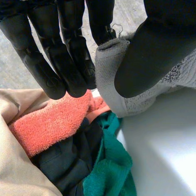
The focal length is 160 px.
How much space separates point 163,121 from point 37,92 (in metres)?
0.23

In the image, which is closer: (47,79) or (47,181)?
(47,79)

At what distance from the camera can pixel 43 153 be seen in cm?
19.5

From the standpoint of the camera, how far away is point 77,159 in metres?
0.23

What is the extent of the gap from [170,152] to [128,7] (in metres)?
0.53

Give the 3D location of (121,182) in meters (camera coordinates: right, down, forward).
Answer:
(0.030, 0.106, 0.198)

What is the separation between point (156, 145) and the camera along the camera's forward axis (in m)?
0.25

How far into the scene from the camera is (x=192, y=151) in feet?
0.69

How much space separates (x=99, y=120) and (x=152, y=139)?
4.50 inches

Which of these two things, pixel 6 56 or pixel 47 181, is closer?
pixel 47 181

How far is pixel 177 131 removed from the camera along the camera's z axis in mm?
247

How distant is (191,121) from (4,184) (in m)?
0.25

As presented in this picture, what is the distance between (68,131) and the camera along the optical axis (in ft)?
0.66

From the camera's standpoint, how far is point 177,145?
0.23m

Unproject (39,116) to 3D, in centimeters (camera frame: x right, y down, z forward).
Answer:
(-7.6, 2.4, 20.4)

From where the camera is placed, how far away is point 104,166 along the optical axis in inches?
8.24
